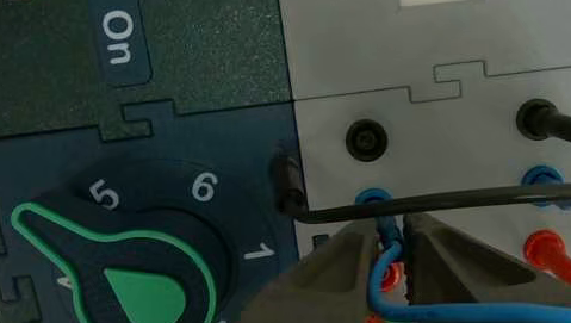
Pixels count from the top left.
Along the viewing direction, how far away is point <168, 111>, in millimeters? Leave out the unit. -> 165
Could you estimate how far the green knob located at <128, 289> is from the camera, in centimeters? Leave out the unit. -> 15.6
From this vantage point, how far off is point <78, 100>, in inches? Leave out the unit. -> 6.6
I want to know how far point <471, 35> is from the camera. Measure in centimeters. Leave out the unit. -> 15.2
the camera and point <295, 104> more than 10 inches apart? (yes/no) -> no
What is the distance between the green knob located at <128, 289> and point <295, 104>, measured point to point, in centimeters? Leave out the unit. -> 7.3
